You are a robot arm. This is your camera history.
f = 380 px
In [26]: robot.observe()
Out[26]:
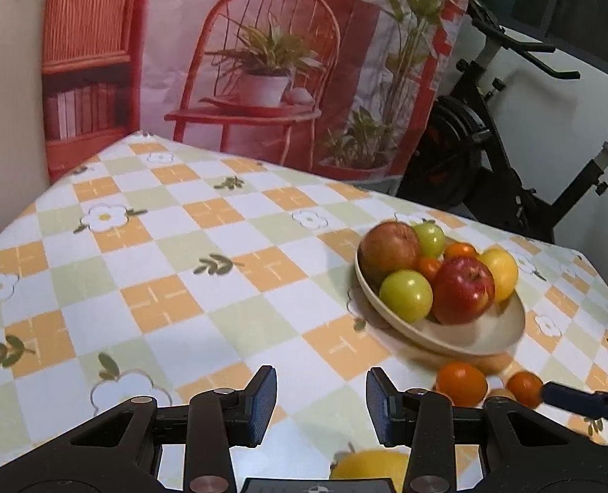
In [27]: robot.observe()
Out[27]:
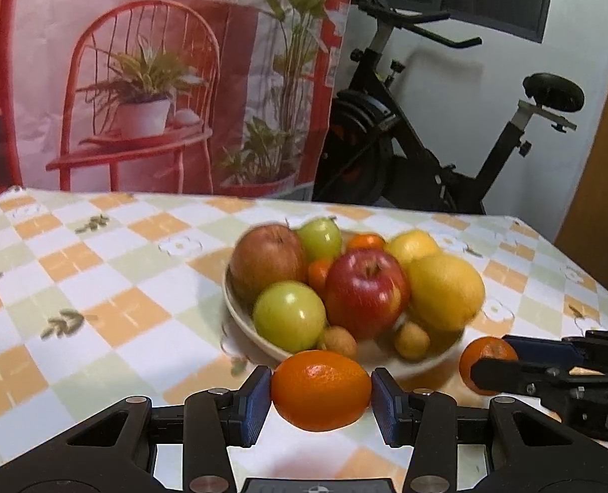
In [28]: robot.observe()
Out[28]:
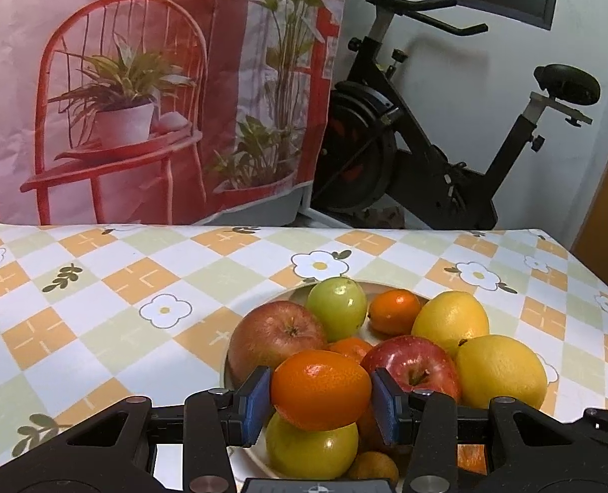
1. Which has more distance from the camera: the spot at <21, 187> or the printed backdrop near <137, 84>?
the printed backdrop near <137, 84>
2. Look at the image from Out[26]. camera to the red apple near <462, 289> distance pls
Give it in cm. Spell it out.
thirty centimetres
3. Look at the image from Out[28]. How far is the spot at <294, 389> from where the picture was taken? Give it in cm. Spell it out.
fourteen centimetres
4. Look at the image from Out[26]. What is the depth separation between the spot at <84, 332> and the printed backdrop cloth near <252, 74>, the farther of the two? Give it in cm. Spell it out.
sixty centimetres
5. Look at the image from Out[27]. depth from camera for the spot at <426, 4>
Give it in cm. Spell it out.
one hundred thirty-eight centimetres
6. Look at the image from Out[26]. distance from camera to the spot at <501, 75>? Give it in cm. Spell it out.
one hundred thirty-six centimetres
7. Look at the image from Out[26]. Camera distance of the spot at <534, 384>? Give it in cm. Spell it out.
twenty-six centimetres
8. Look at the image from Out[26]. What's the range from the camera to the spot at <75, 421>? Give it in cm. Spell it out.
nineteen centimetres
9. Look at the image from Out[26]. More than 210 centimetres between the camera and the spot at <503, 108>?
no
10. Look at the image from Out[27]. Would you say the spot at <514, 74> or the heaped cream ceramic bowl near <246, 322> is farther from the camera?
the spot at <514, 74>
